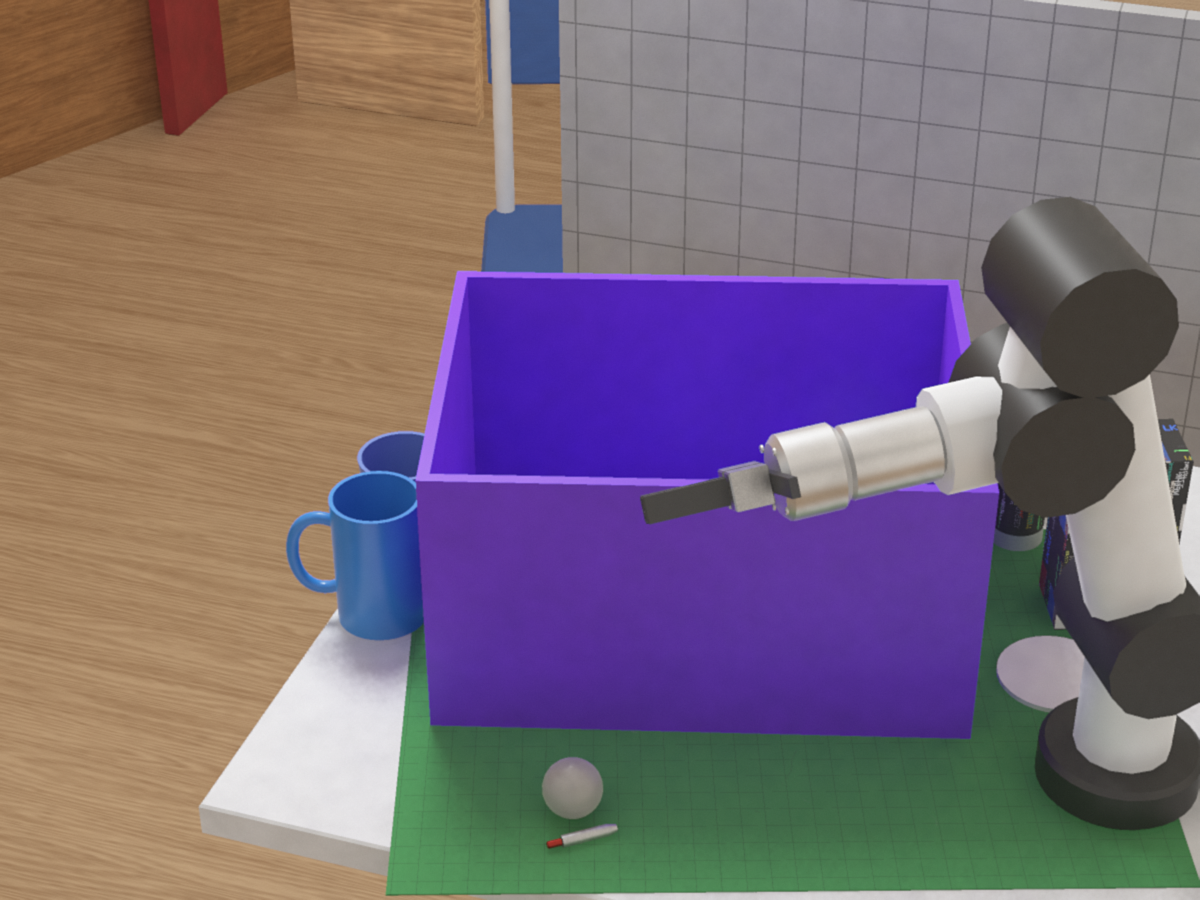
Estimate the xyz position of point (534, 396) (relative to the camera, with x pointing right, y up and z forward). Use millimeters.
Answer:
(-54, 44, 1826)

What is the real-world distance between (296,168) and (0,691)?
168.1 centimetres

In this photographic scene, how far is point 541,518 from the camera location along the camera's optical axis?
153.7 centimetres

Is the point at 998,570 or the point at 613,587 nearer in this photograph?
the point at 613,587

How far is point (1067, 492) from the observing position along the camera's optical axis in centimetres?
138.0

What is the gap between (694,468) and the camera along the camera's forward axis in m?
1.859

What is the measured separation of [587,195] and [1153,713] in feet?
2.943

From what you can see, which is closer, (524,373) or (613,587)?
(613,587)

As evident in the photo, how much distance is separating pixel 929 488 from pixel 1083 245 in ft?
0.832

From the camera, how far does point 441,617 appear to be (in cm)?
158.9

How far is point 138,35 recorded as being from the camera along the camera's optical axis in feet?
15.036

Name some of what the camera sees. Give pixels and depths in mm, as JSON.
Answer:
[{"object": "plug", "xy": [583, 836], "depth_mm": 1534}, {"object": "ball", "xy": [572, 788], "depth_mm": 1534}]

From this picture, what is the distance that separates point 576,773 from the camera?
60.55 inches

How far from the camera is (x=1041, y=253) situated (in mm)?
1329

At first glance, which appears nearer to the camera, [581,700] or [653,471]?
[581,700]

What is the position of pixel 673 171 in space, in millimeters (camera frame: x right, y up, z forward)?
(71, 269, 2138)

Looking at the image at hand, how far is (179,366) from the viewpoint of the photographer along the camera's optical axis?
12.654ft
